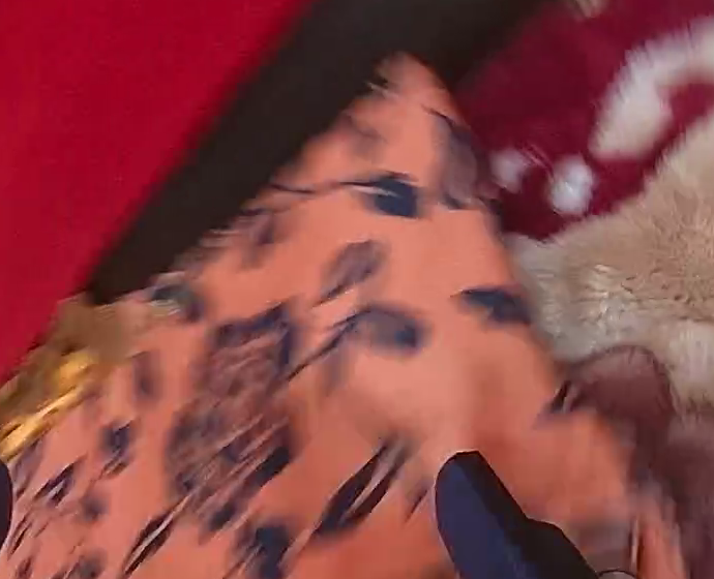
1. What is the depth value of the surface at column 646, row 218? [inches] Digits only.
7.8
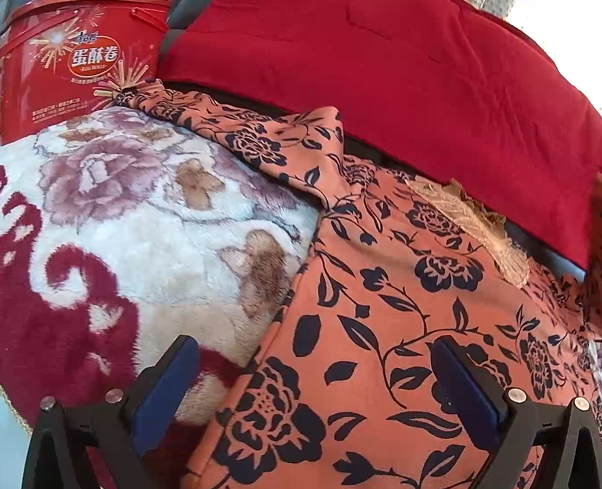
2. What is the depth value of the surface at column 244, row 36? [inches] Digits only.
17.9
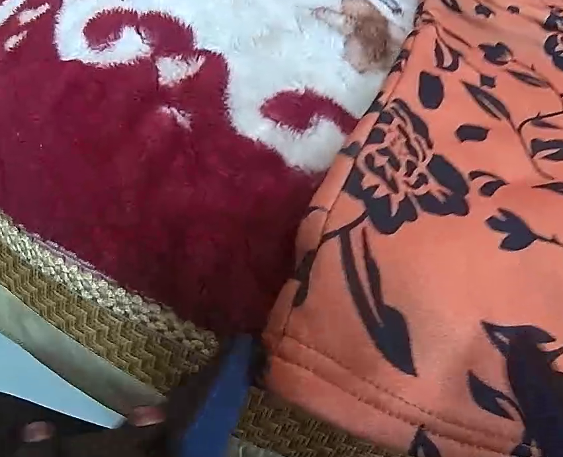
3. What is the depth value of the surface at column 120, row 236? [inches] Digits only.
6.2
